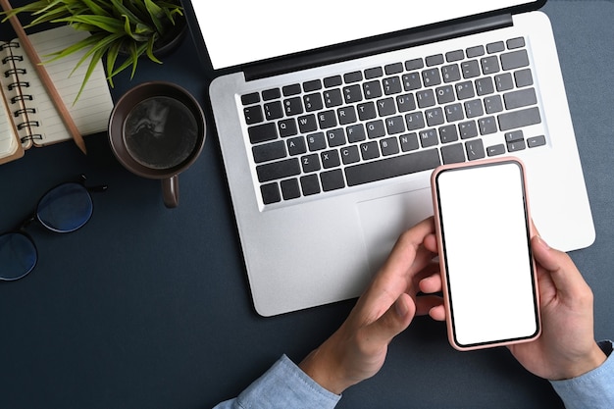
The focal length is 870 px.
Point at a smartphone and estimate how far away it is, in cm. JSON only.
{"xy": [486, 252], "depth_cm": 76.8}
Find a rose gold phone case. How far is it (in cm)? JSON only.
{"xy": [442, 255], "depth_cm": 76.8}
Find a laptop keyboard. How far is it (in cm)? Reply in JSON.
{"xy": [391, 120], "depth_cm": 80.1}
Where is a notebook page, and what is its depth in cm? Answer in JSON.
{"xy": [67, 87], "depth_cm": 82.1}
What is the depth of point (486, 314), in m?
0.77
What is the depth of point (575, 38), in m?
0.83
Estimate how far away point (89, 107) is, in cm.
82.3
